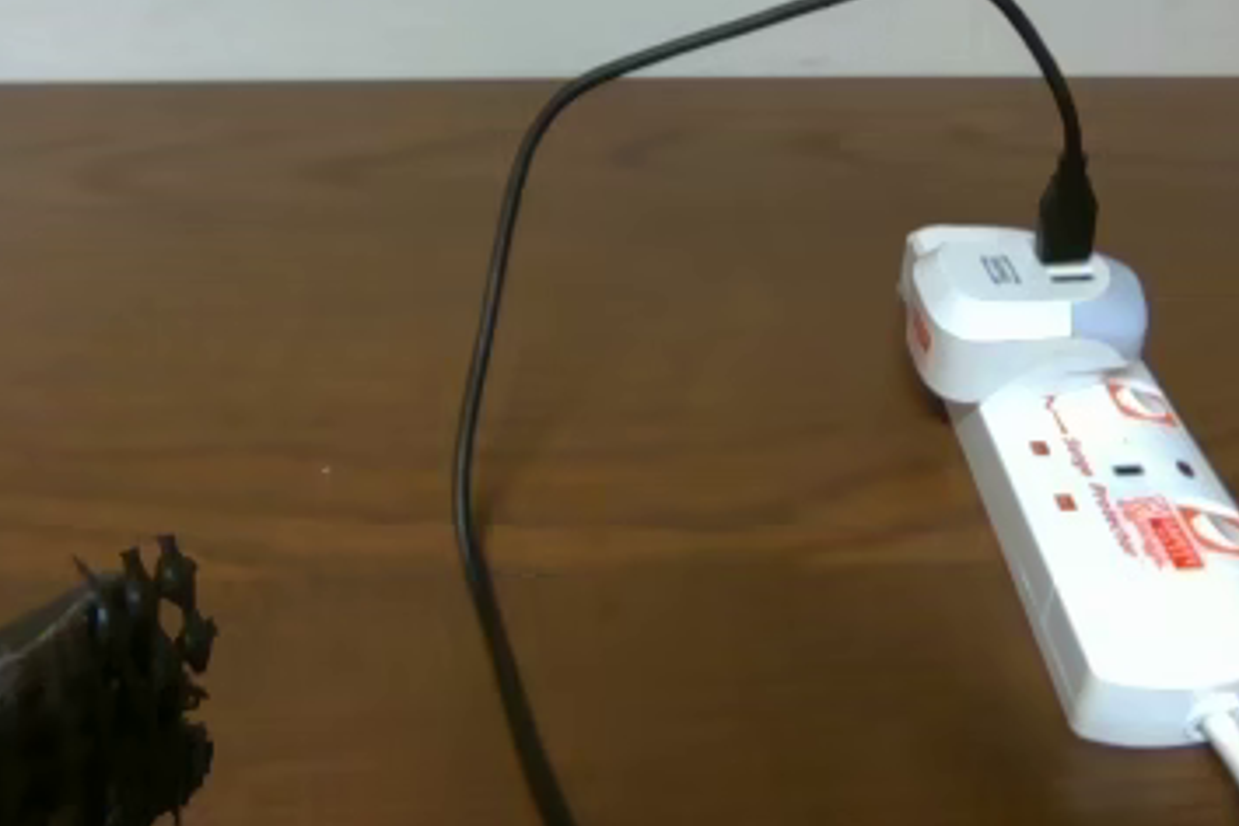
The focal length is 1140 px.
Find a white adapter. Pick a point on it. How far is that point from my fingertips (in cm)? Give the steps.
Where the fingertips would meet: pixel (704, 671), depth ≈ 9.5 cm
White adapter: pixel (1156, 603), depth ≈ 27.9 cm
Forward = object depth - fingertip depth = 27.9 - 9.5 = 18.4 cm
Right of the fingertips ≈ 11.1 cm
Down from the fingertips ≈ 5.2 cm
Straight-line distance = √(forward² + right² + down²) = √(18.4² + 11.1² + 5.2²) = 22.1 cm
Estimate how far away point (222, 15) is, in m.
0.59
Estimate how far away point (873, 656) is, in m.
0.29
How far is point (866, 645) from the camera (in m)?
0.30
